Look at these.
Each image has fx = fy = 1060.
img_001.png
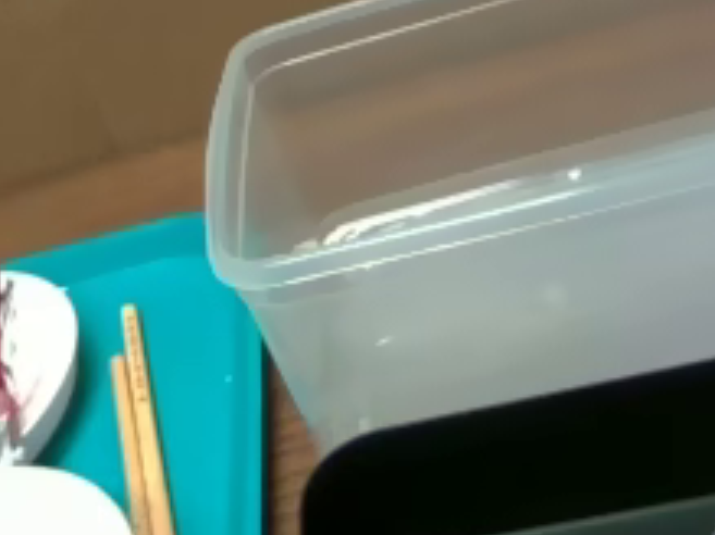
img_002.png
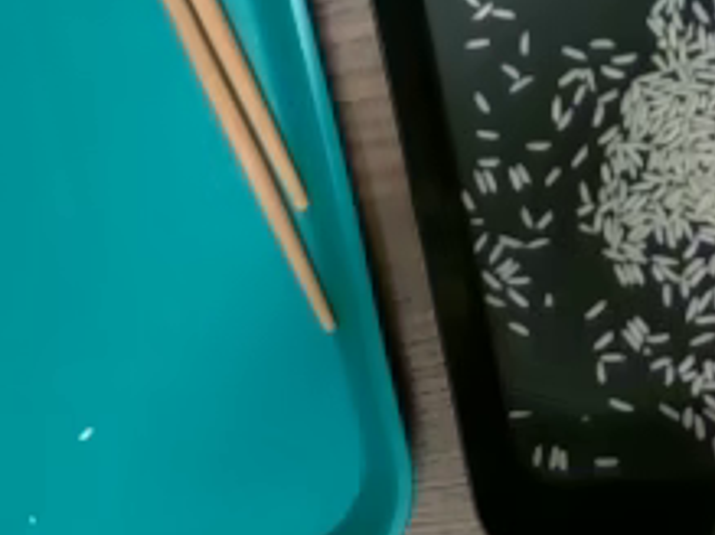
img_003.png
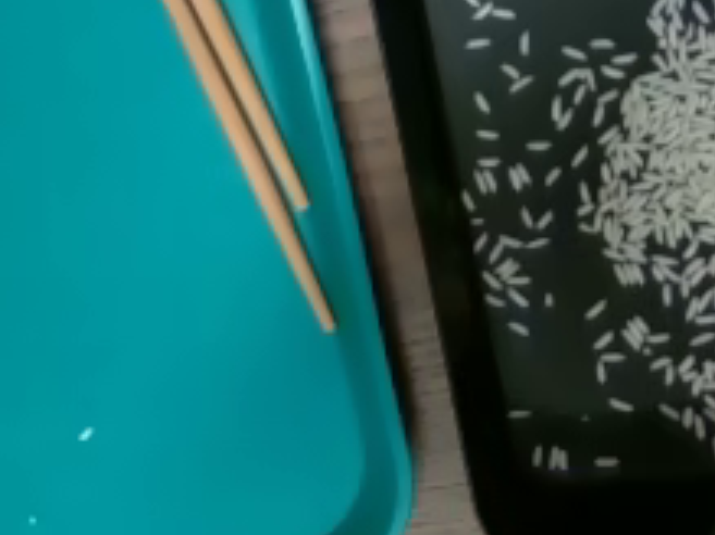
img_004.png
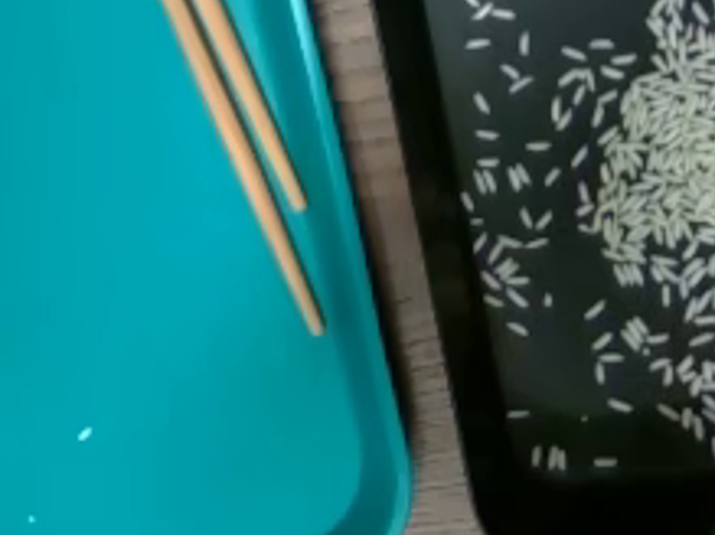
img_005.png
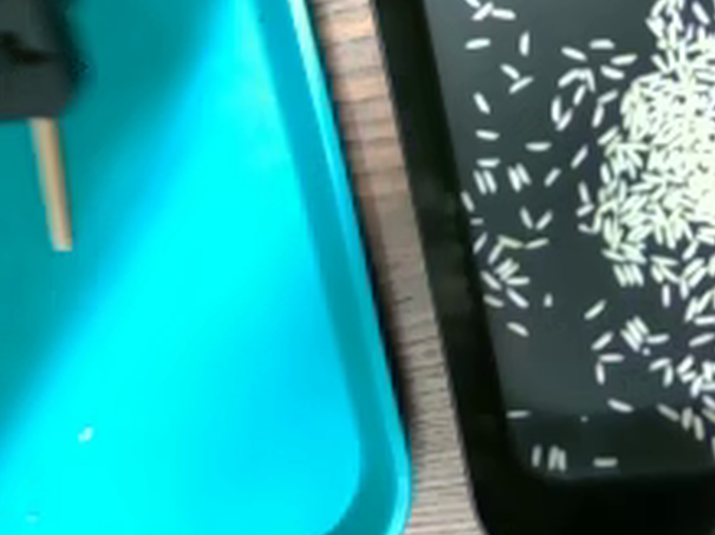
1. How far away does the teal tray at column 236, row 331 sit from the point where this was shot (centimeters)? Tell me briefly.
32.1 centimetres or so.
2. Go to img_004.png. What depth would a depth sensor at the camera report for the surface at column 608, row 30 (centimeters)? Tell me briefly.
28.7 centimetres.
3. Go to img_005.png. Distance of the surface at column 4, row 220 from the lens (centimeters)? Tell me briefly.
About 32.2 centimetres.
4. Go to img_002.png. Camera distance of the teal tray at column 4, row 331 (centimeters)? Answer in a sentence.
The camera is 33.1 centimetres from the teal tray at column 4, row 331.
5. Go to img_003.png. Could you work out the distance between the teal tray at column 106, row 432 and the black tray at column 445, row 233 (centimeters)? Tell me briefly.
Around 12.5 centimetres, point to point.
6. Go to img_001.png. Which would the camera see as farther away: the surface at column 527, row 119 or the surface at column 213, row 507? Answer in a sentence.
The surface at column 527, row 119 is further away.
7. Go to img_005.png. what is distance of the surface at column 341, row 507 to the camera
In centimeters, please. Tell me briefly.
About 33.1 centimetres.
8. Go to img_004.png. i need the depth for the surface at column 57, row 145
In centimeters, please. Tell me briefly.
Estimated at 31.3 centimetres.
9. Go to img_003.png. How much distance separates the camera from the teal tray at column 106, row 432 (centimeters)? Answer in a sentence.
The teal tray at column 106, row 432 sits about 33.6 centimetres away.
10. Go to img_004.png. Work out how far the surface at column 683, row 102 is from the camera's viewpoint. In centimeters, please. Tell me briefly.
Close to 28.9 centimetres.
